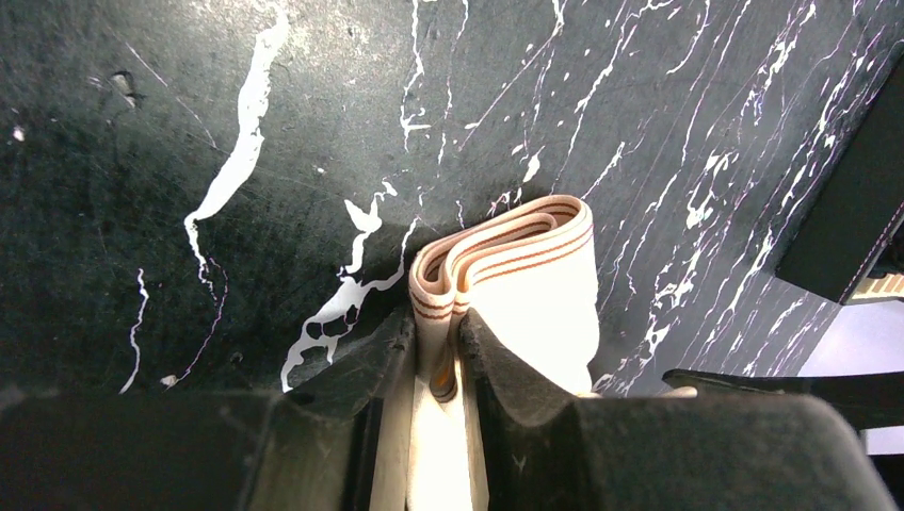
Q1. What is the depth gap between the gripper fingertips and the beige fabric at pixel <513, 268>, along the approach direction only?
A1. roughly 0.4 inches

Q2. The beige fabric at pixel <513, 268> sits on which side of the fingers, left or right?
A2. right

